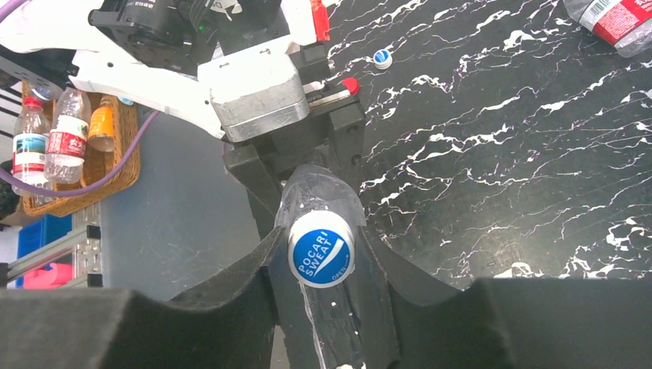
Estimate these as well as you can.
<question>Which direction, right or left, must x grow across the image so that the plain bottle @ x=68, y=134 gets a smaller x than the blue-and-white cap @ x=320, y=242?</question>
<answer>right</answer>
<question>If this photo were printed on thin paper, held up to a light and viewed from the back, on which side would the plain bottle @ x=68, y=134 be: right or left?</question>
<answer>right</answer>
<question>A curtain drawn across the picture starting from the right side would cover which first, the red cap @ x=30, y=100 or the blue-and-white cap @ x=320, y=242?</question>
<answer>the blue-and-white cap</answer>
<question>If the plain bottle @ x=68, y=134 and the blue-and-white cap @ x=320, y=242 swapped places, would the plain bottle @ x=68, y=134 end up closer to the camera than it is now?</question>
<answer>yes</answer>
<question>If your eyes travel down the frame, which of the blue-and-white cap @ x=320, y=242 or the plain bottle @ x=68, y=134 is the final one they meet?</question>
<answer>the blue-and-white cap</answer>
